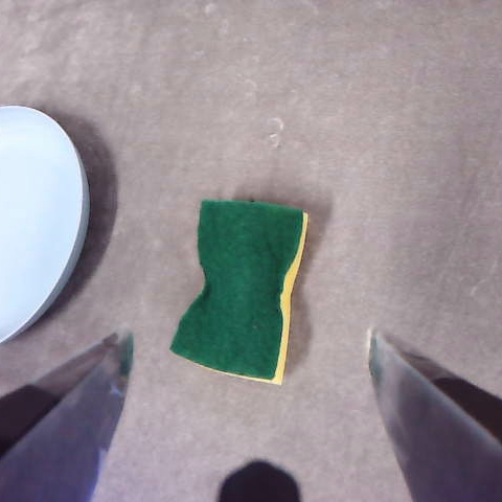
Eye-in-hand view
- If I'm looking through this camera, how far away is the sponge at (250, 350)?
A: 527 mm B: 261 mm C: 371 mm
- B
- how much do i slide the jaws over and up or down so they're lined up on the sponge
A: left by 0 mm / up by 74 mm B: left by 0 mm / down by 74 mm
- B
